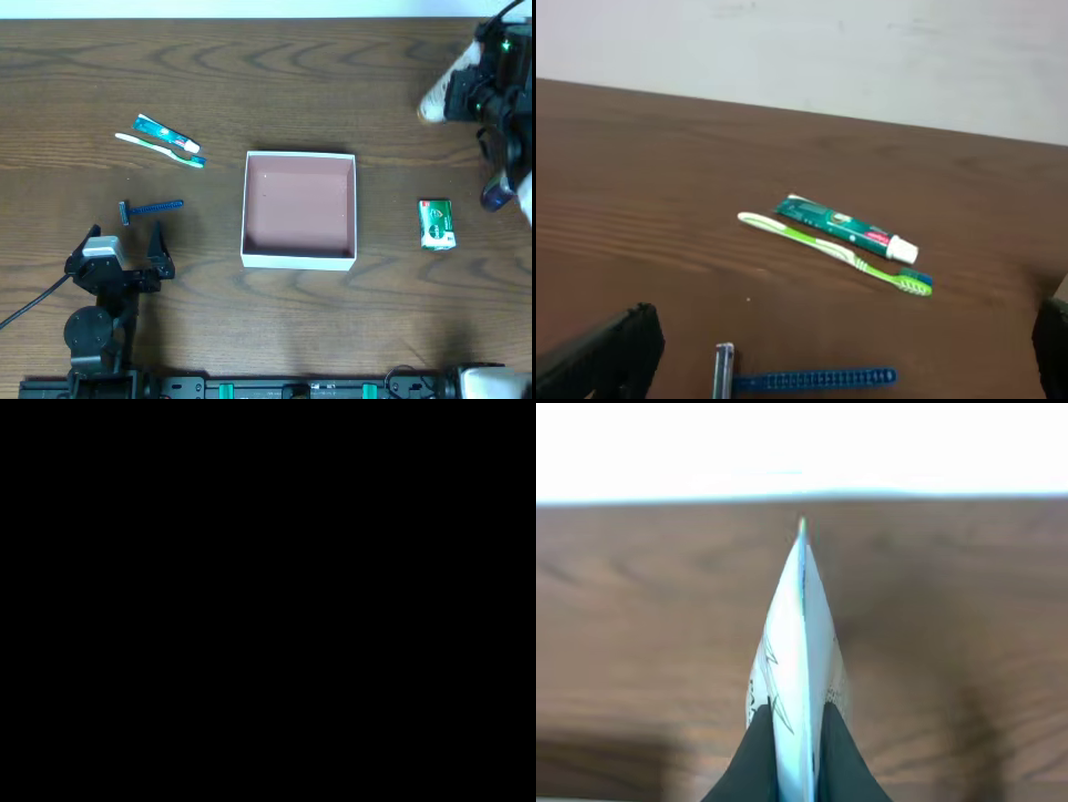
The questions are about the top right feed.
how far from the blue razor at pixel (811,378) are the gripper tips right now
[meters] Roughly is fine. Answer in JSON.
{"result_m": 0.18}
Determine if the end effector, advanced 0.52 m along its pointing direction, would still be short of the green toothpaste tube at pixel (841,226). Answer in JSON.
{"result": false}
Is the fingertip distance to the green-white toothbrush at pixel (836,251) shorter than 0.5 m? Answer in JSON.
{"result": true}
